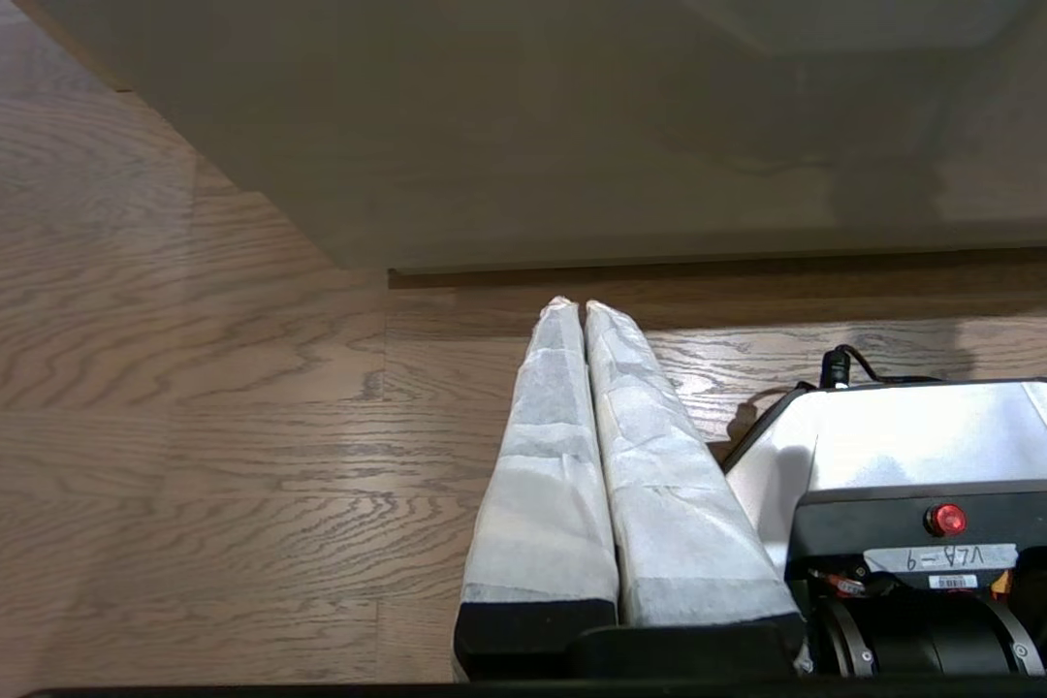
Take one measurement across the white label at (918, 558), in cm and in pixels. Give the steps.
Actual size ≈ 13.2 cm
Endpoints: (866, 561), (1017, 555)
Apparent size = √((1017 − 866)² + (561 − 555)²) = 151 px
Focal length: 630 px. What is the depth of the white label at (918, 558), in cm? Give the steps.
Distance from the camera = focal length × actual size ÷ apparent size = 630 × 13.2 ÷ 151 = 55.1 cm
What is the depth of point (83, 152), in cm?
96.0
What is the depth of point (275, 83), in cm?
45.7
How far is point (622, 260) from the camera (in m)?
0.808
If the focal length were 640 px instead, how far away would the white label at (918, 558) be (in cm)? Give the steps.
Distance from the camera = focal length × actual size ÷ apparent size = 640 × 13.2 ÷ 151 = 55.9 cm
